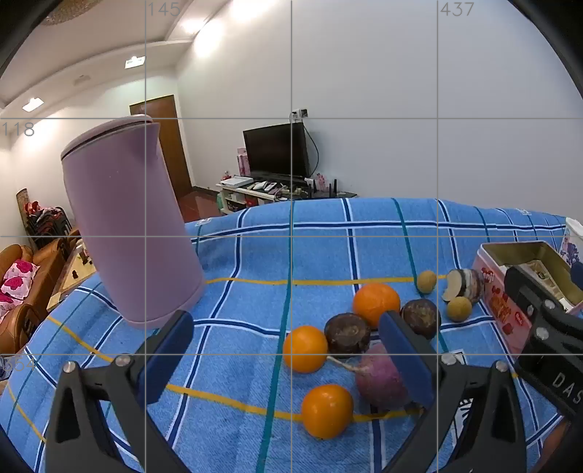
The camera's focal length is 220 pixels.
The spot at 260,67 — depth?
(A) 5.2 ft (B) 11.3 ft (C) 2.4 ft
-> A
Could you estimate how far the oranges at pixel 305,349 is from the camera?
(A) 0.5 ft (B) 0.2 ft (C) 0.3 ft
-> A
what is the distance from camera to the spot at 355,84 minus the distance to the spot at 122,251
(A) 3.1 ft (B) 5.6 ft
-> A
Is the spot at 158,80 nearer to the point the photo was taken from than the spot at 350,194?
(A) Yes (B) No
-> B
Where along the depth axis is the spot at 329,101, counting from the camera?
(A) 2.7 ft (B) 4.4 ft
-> B
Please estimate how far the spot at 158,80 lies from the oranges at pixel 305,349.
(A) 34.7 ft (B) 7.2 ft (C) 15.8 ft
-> C
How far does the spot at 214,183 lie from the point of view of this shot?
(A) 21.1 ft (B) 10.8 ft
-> B
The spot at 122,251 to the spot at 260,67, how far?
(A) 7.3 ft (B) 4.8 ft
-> A
